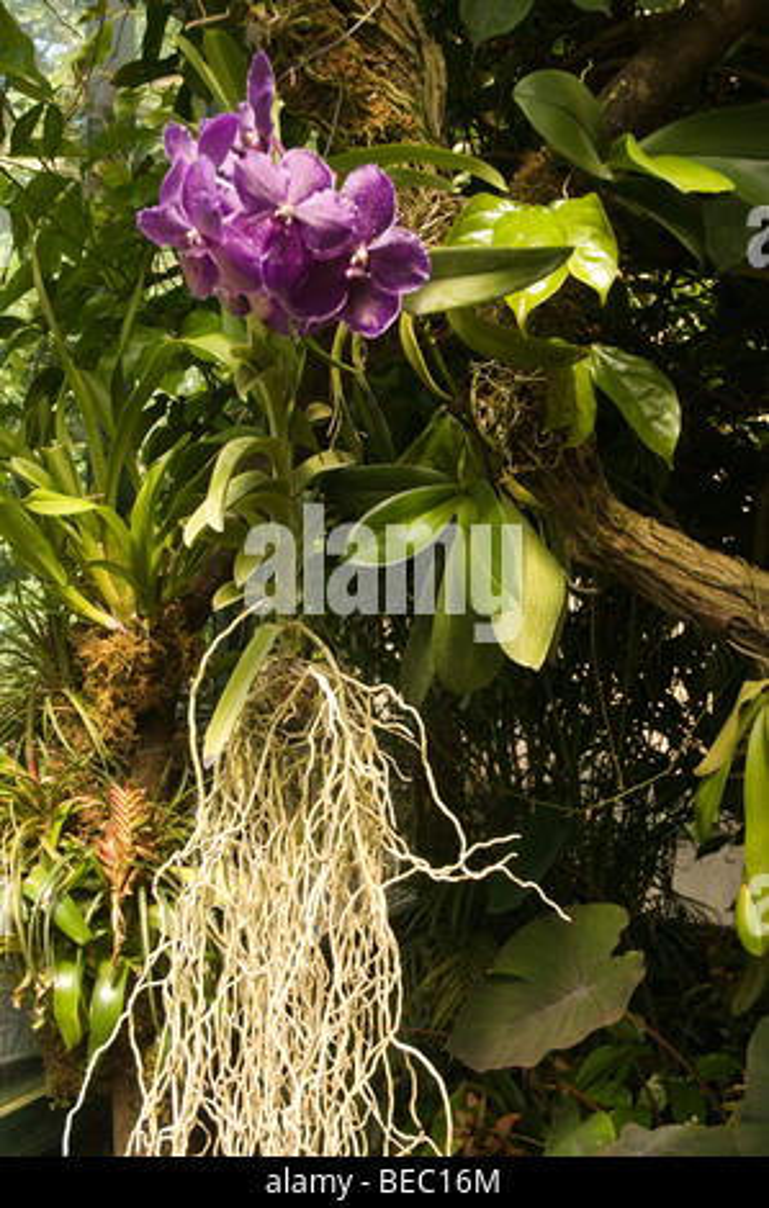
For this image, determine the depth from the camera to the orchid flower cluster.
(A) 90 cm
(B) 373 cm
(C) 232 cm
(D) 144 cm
(D) 144 cm
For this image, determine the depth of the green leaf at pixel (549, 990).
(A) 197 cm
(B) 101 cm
(A) 197 cm
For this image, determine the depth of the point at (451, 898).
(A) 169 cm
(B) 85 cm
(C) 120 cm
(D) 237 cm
(D) 237 cm
